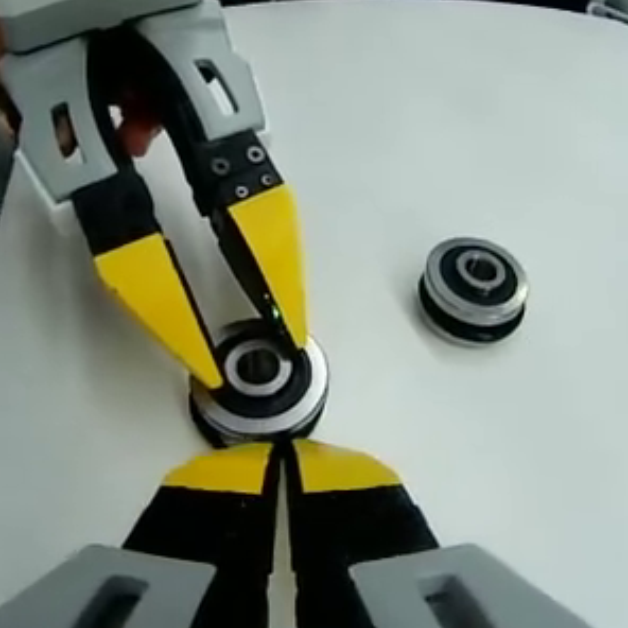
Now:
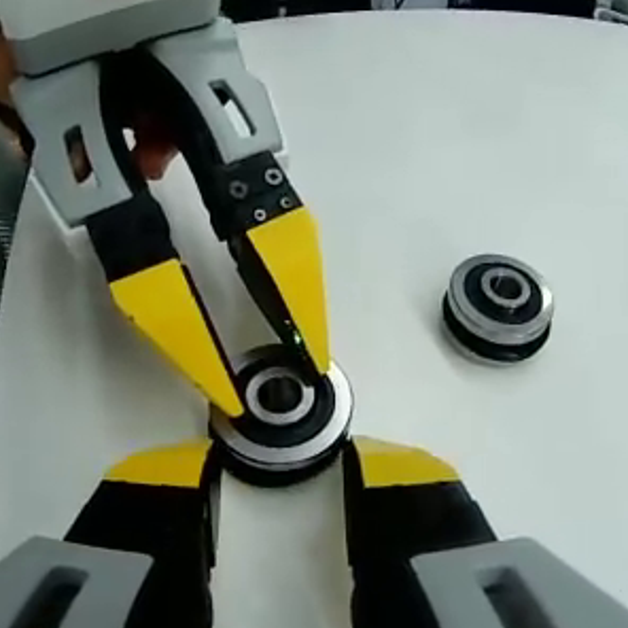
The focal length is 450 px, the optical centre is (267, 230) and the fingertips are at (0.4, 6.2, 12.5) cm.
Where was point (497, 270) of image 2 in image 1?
[473, 252]
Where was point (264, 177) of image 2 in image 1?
[246, 154]
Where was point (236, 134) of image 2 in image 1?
[220, 112]
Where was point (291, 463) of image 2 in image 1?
[267, 434]
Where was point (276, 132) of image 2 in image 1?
[259, 111]
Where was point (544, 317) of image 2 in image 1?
[518, 300]
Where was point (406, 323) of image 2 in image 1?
[382, 301]
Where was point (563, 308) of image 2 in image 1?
[537, 294]
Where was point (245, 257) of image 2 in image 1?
[226, 233]
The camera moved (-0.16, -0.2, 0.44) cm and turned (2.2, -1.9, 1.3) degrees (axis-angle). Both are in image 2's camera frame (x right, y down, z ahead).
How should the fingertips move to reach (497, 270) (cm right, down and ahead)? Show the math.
In image 1: (473, 252)
Lens distortion: too large to triangulate
Estimated depth ≈ 14.9 cm
Right of the camera ≈ 8.4 cm
Down from the camera ≈ 1.5 cm
From the fingertips = (right, down, depth) - fingertips = (8.4, 1.5, 14.9) - (0.4, 6.2, 12.5) = (8.0, -4.7, 2.4) cm
Would the fingertips close on that exact spot? no
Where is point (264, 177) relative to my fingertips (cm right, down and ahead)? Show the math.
In image 1: (246, 154)
Lens distortion: small
Without the rotation = (246, 154) rotated by (-2.2, 1.9, -1.3) degrees = (260, 172)
Shift in y = 172 - 177 = -5 px, too small to triangulate
Estimated depth ≈ 13.3 cm
Right of the camera = (x - centre x) · depth / focal length = (264 - 267) · 13.3 / 450 = -0.1 cm
Down from the camera = (y - centre y) · depth / focal length = (177 - 230) · 13.3 / 450 = -1.6 cm
From the fingertips = (right, down, depth) - fingertips = (-0.1, -1.6, 13.3) - (0.4, 6.2, 12.5) = (-0.5, -7.8, 0.8) cm
Would the fingertips close on that exact spot? no
